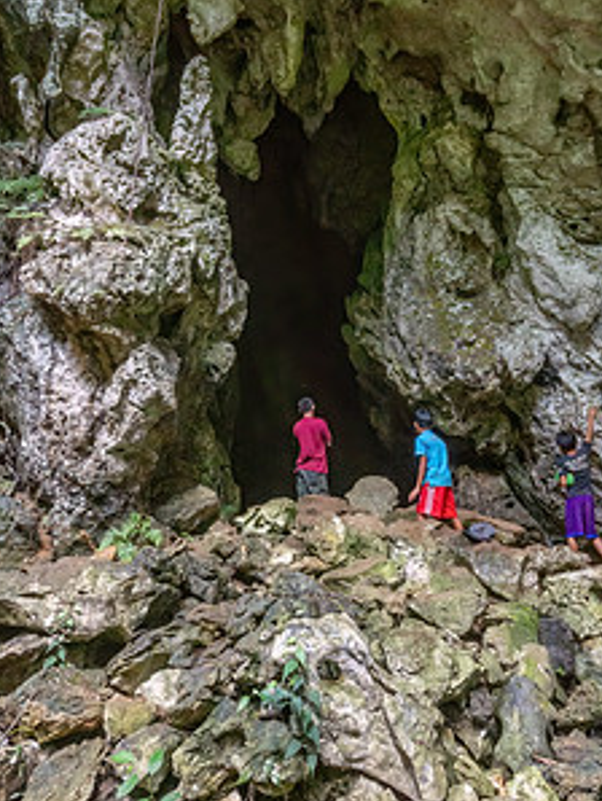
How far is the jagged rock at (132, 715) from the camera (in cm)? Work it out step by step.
Edges: (103, 716), (154, 716)
Real span ≈ 27.6 cm
Span in pixels = 154 - 103 = 51 px
Focal length ≈ 640 px
Distance = focal length · real span / span in pixels = 640 · 27.6 / 51 = 346.4 cm
